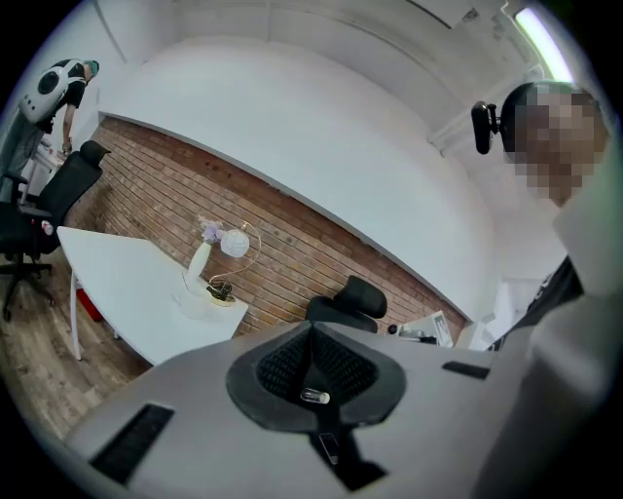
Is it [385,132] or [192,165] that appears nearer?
[192,165]

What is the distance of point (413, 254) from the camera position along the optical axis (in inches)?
36.58

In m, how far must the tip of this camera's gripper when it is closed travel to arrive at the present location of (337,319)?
0.783

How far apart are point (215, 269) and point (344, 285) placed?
800mm

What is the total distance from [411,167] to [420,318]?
4.364ft

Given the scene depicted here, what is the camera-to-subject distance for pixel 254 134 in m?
0.702

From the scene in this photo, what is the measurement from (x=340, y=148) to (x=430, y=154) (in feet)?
3.526

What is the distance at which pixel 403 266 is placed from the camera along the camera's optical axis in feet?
3.150

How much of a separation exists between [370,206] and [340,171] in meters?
0.282

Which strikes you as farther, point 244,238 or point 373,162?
point 373,162

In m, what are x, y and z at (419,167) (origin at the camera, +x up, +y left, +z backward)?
(0.709, -0.921, -1.009)

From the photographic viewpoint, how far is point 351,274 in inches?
37.63

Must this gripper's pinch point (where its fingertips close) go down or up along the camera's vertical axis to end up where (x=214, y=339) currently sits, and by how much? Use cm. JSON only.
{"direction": "down", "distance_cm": 24.8}

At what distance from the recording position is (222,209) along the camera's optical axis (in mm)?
786

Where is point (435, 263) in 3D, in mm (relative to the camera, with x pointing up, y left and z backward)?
(-119, -1011, -997)

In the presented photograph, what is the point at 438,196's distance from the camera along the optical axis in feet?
3.453

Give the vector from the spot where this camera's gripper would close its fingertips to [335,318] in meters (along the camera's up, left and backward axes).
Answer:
(-0.344, -0.124, -0.684)

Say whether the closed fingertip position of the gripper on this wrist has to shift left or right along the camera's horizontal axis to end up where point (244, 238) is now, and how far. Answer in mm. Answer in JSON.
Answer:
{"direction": "left", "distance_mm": 320}

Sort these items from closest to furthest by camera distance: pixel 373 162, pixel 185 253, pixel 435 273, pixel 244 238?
pixel 244 238, pixel 185 253, pixel 373 162, pixel 435 273

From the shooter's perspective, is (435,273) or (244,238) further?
(435,273)

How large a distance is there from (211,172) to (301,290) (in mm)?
953

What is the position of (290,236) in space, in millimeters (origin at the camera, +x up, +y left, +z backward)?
(77, 131, -873)

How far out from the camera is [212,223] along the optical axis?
2.177 feet

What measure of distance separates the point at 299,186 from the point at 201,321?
75.9 centimetres

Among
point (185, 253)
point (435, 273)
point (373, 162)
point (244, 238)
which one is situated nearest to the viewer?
point (244, 238)

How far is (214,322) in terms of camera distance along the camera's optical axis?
473 mm

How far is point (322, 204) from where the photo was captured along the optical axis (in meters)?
0.781
